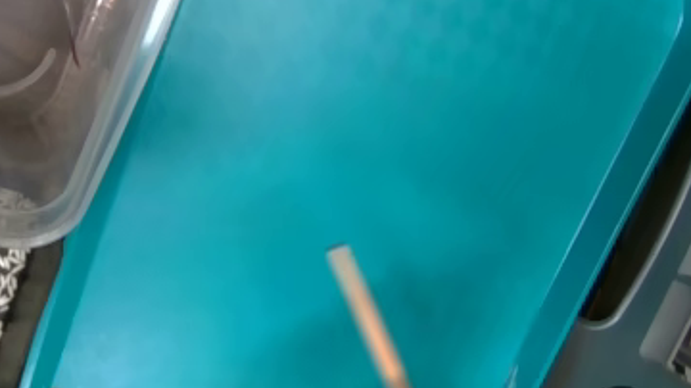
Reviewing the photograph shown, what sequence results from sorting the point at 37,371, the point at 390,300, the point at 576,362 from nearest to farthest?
the point at 37,371, the point at 390,300, the point at 576,362

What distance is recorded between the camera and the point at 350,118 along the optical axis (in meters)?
0.314

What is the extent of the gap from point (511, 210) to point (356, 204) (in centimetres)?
10.0

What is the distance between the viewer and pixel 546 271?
0.398 meters

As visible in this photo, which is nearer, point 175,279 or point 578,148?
point 175,279

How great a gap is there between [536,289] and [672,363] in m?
0.082

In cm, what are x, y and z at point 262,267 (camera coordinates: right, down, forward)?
(-4.4, 3.8, 32.1)

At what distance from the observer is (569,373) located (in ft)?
1.337

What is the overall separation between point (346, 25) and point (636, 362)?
0.255 metres

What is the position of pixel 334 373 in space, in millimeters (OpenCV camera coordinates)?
(-7, 103, 361)

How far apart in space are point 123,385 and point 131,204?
98 mm

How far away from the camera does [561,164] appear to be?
0.374m

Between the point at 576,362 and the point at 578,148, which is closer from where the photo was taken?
the point at 578,148

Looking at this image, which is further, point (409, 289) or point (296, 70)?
point (409, 289)

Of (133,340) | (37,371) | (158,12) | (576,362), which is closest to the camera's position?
(158,12)

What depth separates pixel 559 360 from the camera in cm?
41.4

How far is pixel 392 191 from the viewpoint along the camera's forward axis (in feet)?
1.105

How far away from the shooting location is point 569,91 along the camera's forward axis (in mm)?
360

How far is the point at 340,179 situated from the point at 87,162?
164mm

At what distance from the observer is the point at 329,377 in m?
0.361

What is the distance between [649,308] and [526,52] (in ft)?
0.541

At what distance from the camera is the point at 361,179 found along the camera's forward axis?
12.87 inches

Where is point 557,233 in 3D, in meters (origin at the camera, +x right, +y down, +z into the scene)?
(0.128, 0.024, 0.392)
